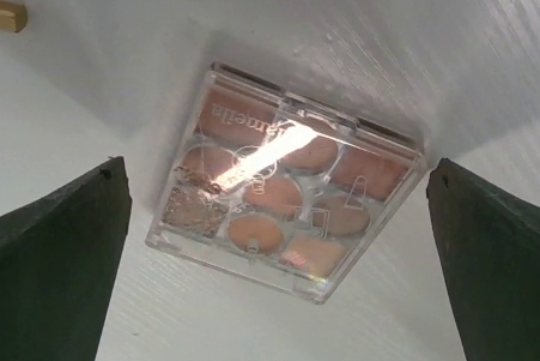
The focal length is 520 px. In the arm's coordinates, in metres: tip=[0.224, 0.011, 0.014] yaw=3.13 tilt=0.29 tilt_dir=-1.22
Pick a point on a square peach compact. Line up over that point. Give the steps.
Square peach compact: pixel (292, 179)
Going straight down, the gripper lands at: (279, 165)
Gap right in the picture ≈ 0.004 m
Gap up in the picture ≈ -0.004 m
Picture right, in the arm's axes = (cos(yaw), sin(yaw)) = (cos(3.13), sin(3.13)) = (-1.000, 0.012)
Picture up, in the arm's axes = (-sin(yaw), cos(yaw)) = (-0.012, -1.000)
Move = gap right × picture right + gap up × picture up = 0.004 × (-1.000, 0.012) + (-0.004) × (-0.012, -1.000) = (-0.004, 0.004) m
New position = tip + move = (0.224, 0.011) + (-0.004, 0.004) = (0.220, 0.015) m
Length of the move = √((-0.004)² + 0.004²) = 0.006 m
Lined up to begin with (within 0.02 m)? 0.006 < 0.02, so yes
